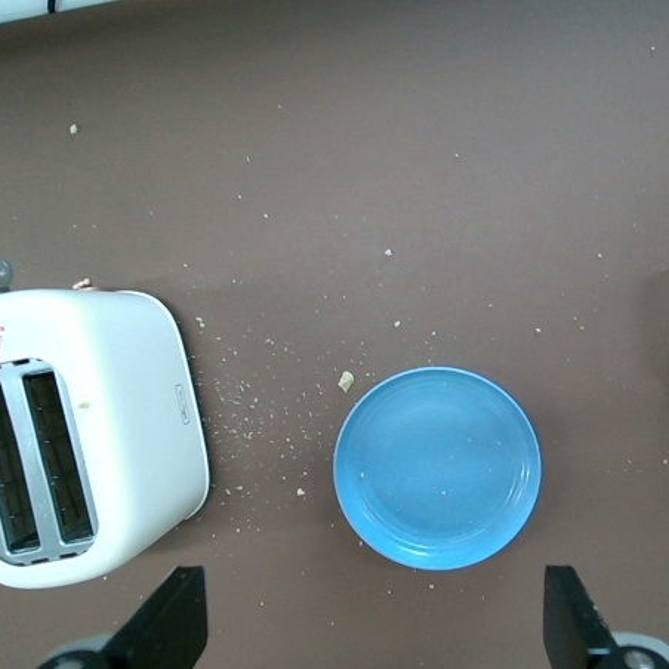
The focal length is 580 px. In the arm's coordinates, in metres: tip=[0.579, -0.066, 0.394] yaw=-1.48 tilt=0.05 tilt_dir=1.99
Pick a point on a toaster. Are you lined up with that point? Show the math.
Toaster: pixel (68, 422)
Going straight down, the gripper lands at: (420, 385)
Error right in the image ≈ -0.247 m
Error up in the image ≈ -0.004 m
Image right, in the arm's axes = (cos(yaw), sin(yaw)) = (cos(-1.48), sin(-1.48)) = (0.091, -0.996)
Image up, in the arm's axes = (-sin(yaw), cos(yaw)) = (0.996, 0.091)
Move = error right × image right + error up × image up = -0.247 × (0.091, -0.996) + (-0.004) × (0.996, 0.091) = (-0.026, 0.246) m
Target = tip + move = (0.579, -0.066) + (-0.026, 0.246) = (0.553, 0.180) m
Length of the move = √((-0.026)² + 0.246²) = 0.247 m
Lined up (within 0.02 m)? 0.247 ≥ 0.02, so no
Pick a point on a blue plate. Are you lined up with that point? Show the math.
Blue plate: pixel (435, 459)
Going straight down, the gripper lands at: (420, 385)
Error right in the image ≈ 0.013 m
Error up in the image ≈ -0.076 m
Image right, in the arm's axes = (cos(yaw), sin(yaw)) = (cos(-1.48), sin(-1.48)) = (0.091, -0.996)
Image up, in the arm's axes = (-sin(yaw), cos(yaw)) = (0.996, 0.091)
Move = error right × image right + error up × image up = 0.013 × (0.091, -0.996) + (-0.076) × (0.996, 0.091) = (-0.075, -0.020) m
Target = tip + move = (0.579, -0.066) + (-0.075, -0.020) = (0.504, -0.086) m
Length of the move = √((-0.075)² + (-0.020)²) = 0.078 m
Lined up (within 0.02 m)? 0.078 ≥ 0.02, so no
